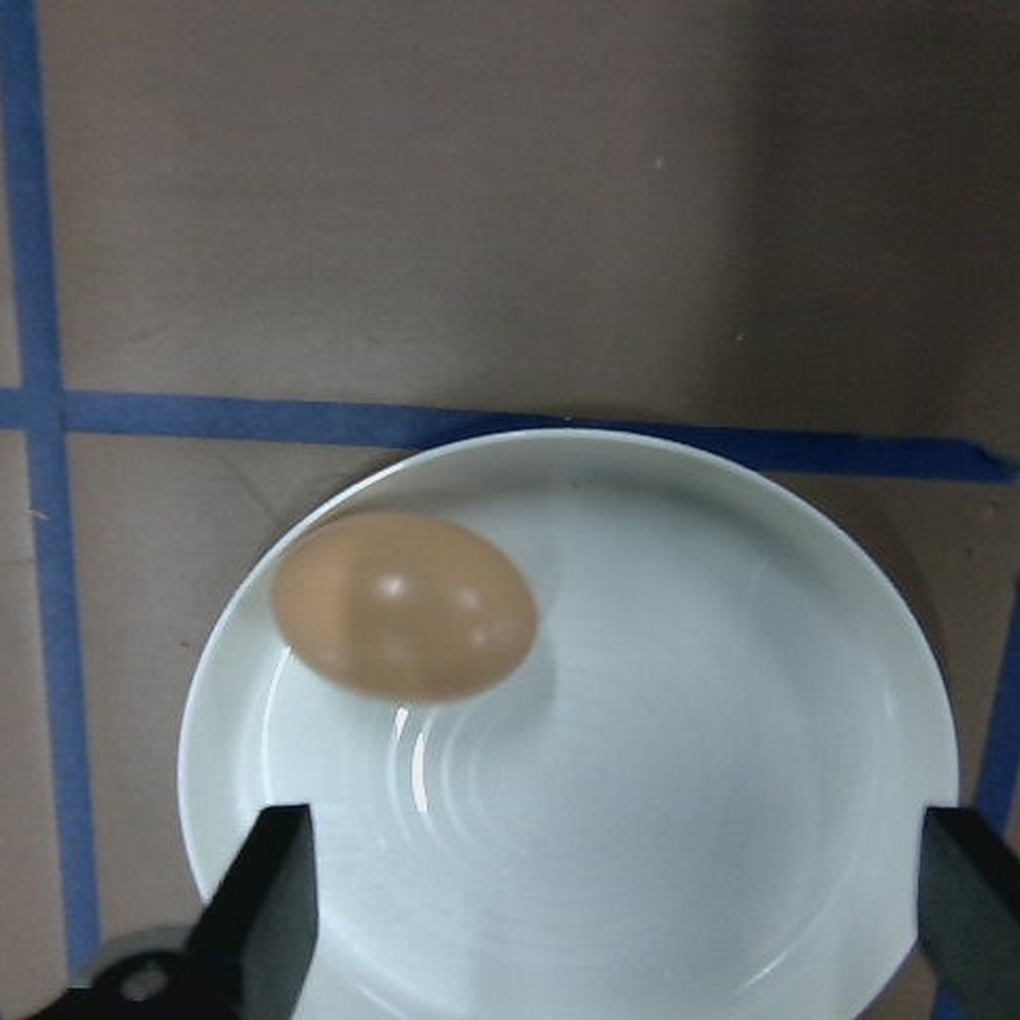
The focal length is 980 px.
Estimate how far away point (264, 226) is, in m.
0.22
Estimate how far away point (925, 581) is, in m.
0.23
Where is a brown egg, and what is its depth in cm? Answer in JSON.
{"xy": [402, 604], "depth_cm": 20.1}
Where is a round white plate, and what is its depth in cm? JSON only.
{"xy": [702, 806], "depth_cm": 24.4}
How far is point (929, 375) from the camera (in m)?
0.22
